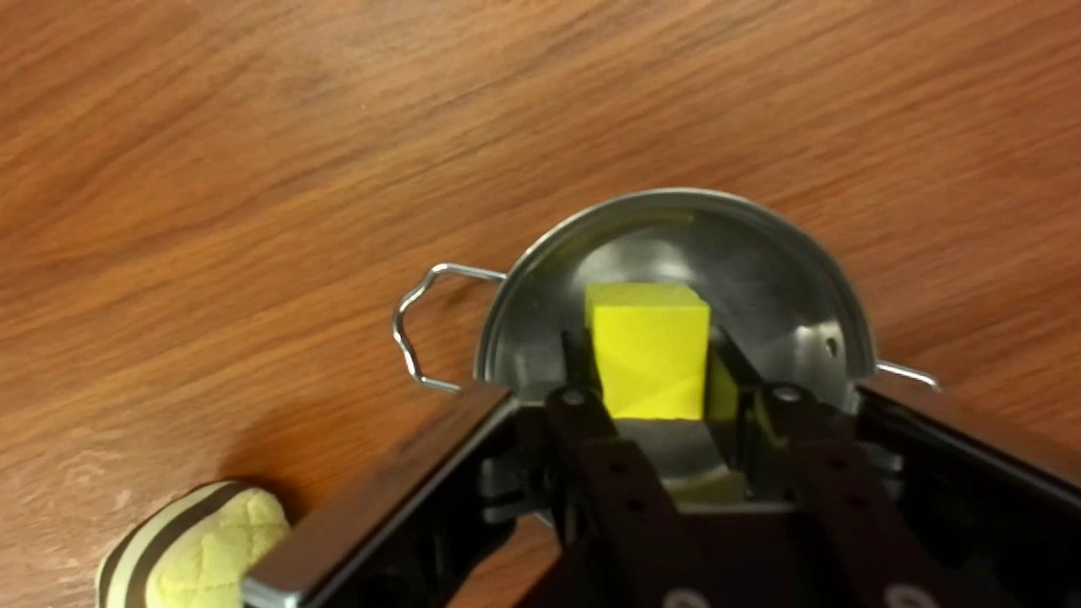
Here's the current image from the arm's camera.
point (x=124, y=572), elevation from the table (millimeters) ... 49
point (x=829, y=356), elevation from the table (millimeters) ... 25
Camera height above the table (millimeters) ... 190
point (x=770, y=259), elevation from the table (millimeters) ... 18
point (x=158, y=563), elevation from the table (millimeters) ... 48
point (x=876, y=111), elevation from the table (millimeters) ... 0
